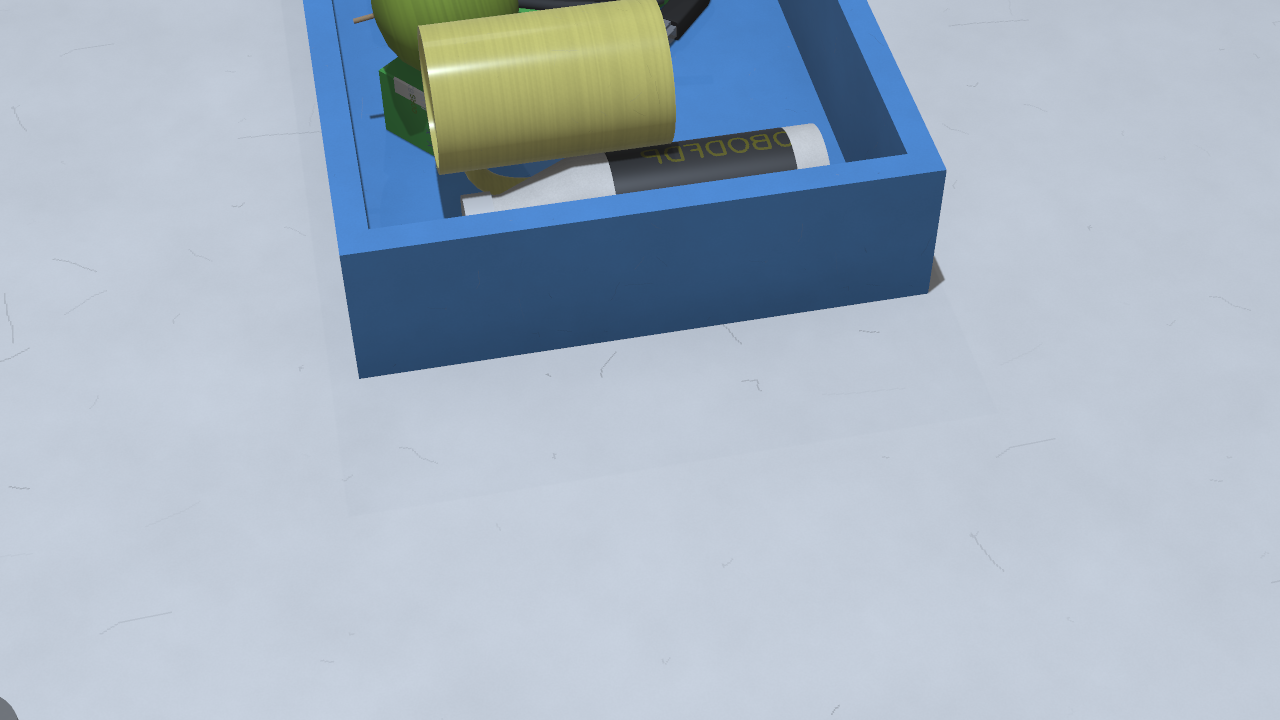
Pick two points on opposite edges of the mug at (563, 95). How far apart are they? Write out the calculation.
Actual size ~ 10.7 cm
Opposite edges: (427, 113), (673, 82)
Size in the image = sqrt((673 - 427)**2 + (113 - 82)**2) = 248 px
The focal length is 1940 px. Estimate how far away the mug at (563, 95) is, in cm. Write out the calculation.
Depth = focal length * actual size / size in the image = 1940 * 10.7 / 248 = 83.7 cm
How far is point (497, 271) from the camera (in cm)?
81.9
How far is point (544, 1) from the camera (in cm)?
94.1
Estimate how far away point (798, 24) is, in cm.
99.3
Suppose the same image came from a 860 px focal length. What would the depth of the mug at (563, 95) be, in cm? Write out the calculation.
Depth = focal length * actual size / size in the image = 860 * 10.7 / 248 = 37.1 cm
